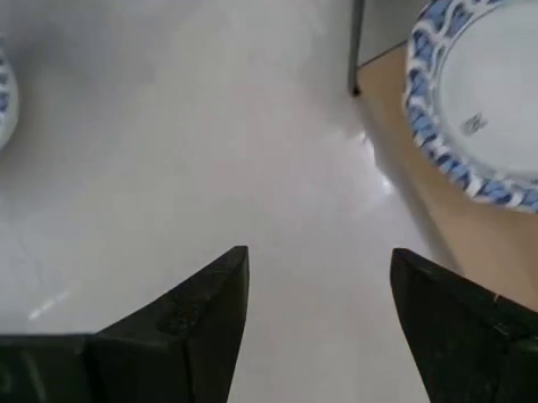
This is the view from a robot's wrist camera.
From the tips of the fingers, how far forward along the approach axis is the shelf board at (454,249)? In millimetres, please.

183

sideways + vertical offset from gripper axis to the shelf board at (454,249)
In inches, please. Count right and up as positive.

(5.3, -3.8)

